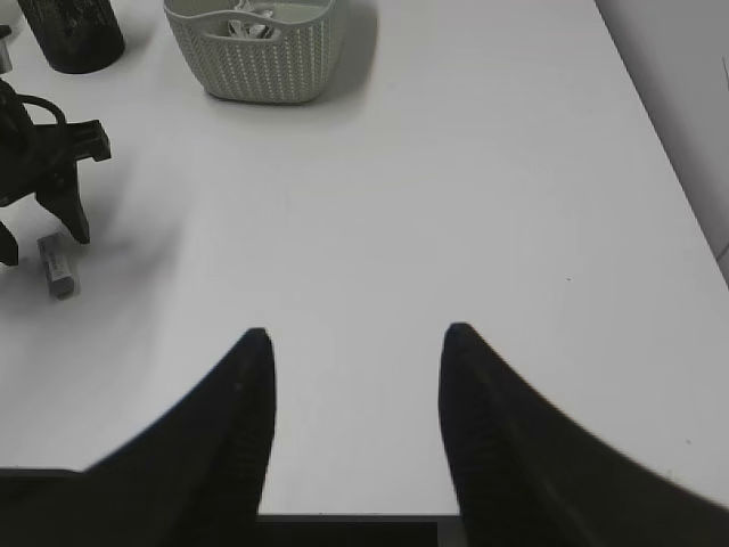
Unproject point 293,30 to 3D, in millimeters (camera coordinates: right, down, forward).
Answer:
(-60, -180, 455)

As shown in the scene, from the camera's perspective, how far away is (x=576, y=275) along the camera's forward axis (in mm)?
403

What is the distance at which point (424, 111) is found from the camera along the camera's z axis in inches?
20.38

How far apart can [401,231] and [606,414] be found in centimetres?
18.6

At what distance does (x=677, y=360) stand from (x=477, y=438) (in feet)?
1.073

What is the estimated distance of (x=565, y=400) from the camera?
346 mm

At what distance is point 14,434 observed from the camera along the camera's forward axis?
13.22 inches

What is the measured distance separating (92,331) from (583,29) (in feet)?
1.798

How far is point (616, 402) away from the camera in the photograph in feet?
1.134

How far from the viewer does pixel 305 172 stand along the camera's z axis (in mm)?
469

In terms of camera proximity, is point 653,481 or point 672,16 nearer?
point 653,481

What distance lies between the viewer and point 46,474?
12.68 inches

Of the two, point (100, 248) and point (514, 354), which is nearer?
point (514, 354)

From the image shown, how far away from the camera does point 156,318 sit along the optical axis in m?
0.384

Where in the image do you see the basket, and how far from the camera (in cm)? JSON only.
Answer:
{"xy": [257, 51], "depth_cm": 47.0}

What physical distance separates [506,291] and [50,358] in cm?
30.8

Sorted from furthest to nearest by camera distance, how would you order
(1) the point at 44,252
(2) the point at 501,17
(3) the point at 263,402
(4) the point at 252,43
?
(2) the point at 501,17 > (4) the point at 252,43 > (1) the point at 44,252 > (3) the point at 263,402

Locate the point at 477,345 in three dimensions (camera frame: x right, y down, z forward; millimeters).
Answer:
(21, 18, 107)

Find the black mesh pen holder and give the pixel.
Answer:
(68, 30)

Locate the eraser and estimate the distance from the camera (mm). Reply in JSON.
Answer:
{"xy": [54, 264], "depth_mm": 399}
